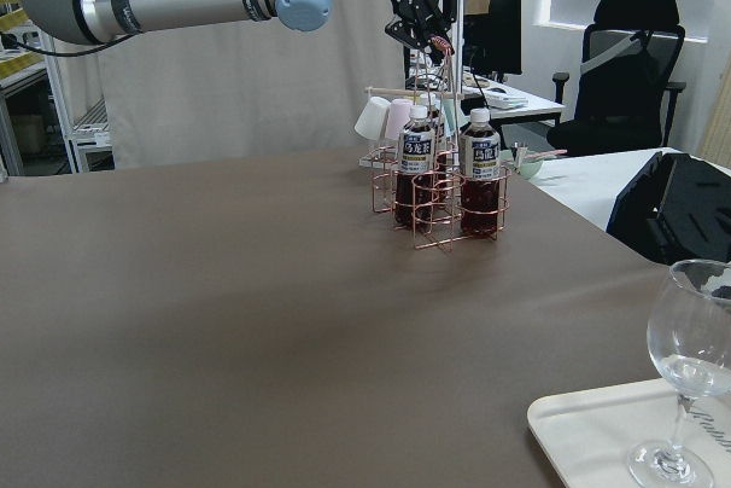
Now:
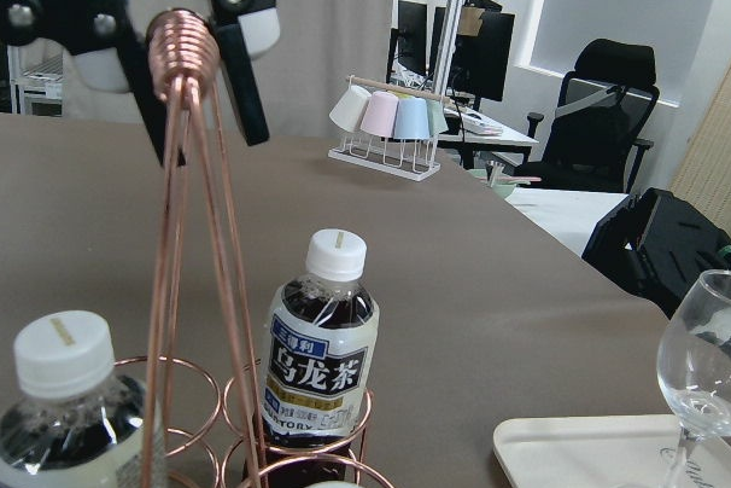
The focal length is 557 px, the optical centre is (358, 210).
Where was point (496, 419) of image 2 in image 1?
[530, 398]
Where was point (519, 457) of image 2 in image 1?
[551, 429]
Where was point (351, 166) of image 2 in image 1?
[381, 172]
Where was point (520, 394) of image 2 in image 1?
[551, 373]
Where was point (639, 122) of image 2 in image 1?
[669, 65]
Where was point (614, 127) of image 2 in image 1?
[643, 73]
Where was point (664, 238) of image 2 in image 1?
[682, 202]
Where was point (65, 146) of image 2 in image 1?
[126, 198]
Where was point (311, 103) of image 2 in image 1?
[337, 108]
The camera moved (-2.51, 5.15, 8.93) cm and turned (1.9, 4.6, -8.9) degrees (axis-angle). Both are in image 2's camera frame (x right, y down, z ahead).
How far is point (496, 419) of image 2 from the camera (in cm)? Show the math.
Match in image 1: (530, 398)
Lens distortion: small
Without the rotation = (530, 398) rotated by (-1.9, -4.6, 8.9) degrees = (452, 436)
Shift in x = 452 − 496 = -44 px
Pixels from centre = 452 − 358 = 94 px
Depth = (focal length × move right − pixels from centre × move ahead) / shift = (557 × (-2.51) − 94 × 8.93) / (-44) = (-1398.07 − 839.42) / (-44) = -2237.49 / (-44) = 50.9 cm
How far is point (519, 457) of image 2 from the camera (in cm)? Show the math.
Match in image 1: (551, 429)
Lens distortion: small
Without the rotation = (551, 429) rotated by (-1.9, -4.6, 8.9) degrees = (468, 469)
Shift in x = 468 − 519 = -51 px
Pixels from centre = 468 − 358 = 110 px
Depth = (focal length × move right − pixels from centre × move ahead) / shift = (557 × (-2.51) − 110 × 8.93) / (-51) = (-1398.07 − 982.3) / (-51) = -2380.37 / (-51) = 46.7 cm
